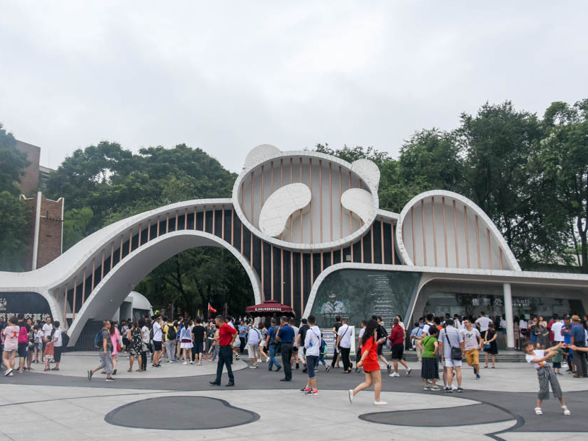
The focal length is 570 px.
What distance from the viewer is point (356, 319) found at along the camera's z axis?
22.1 m

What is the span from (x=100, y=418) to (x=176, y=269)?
101ft

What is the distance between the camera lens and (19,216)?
38368mm

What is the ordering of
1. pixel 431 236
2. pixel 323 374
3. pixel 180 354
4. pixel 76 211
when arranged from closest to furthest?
pixel 323 374
pixel 180 354
pixel 431 236
pixel 76 211

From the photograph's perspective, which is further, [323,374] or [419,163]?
[419,163]

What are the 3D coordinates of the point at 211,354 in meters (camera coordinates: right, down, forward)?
(-3.18, 5.20, 21.88)

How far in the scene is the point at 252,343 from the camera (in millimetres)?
17764

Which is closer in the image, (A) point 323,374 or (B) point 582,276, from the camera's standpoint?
(A) point 323,374

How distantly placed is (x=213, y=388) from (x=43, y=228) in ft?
114

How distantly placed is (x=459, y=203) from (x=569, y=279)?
564cm

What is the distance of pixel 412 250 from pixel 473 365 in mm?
11331

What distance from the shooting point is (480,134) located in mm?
35770

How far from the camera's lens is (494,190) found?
3644 cm

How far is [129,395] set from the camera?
10.9 meters

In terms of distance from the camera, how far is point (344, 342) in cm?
1603

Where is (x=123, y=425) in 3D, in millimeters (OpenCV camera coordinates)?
(-2343, 2820, 7714)

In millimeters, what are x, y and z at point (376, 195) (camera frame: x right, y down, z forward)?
(3711, -1125, 26131)

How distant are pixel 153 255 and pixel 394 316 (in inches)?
499

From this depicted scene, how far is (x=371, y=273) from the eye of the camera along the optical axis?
2275cm

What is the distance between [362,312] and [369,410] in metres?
13.0

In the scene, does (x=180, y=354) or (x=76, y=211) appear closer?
(x=180, y=354)

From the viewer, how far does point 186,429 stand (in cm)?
754

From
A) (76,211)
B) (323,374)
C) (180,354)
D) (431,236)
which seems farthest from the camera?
(76,211)
